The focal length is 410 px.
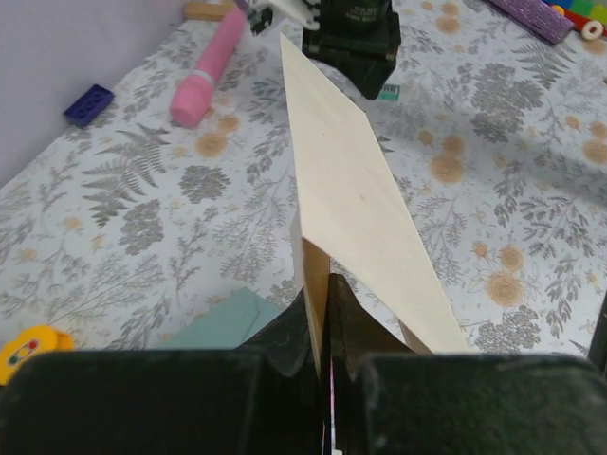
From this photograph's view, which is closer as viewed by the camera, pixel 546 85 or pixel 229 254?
pixel 229 254

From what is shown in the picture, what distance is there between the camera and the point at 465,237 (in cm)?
48.9

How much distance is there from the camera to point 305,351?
7.9 cm

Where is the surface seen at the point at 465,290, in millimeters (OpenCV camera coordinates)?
(188, 73, 460)

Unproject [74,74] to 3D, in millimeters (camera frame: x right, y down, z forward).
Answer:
(-298, -200, 553)

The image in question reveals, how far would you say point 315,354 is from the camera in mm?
80

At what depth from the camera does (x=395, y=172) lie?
1.741 feet

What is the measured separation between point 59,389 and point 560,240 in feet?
1.851

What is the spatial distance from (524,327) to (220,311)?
0.340 metres

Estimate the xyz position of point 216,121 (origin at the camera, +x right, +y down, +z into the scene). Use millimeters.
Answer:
(-118, -145, 572)

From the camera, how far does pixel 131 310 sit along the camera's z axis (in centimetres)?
46.3

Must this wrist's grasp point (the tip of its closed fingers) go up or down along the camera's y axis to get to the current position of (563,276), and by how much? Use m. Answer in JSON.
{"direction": "down", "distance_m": 0.038}

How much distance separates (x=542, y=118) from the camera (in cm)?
56.4

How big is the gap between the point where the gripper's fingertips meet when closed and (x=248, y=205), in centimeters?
37.8

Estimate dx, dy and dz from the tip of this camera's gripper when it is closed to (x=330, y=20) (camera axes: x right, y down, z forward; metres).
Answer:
(0.018, -0.227, 0.258)

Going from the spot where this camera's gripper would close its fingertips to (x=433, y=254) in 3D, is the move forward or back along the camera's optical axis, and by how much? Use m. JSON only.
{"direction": "forward", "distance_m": 0.332}

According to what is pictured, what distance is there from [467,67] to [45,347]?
2.136 feet

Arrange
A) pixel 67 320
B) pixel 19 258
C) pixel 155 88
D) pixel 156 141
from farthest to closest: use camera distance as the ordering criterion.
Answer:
pixel 155 88 > pixel 156 141 > pixel 19 258 > pixel 67 320

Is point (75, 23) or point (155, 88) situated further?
point (155, 88)

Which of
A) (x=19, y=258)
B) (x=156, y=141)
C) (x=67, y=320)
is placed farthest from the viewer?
(x=156, y=141)

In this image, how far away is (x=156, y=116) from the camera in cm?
57.9

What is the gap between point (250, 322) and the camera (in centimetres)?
45.0

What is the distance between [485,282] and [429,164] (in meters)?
0.172

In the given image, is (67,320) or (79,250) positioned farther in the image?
(79,250)

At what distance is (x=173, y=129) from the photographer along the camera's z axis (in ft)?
1.865

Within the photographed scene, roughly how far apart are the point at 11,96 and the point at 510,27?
71.7cm

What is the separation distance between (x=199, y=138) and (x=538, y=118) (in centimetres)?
48.0
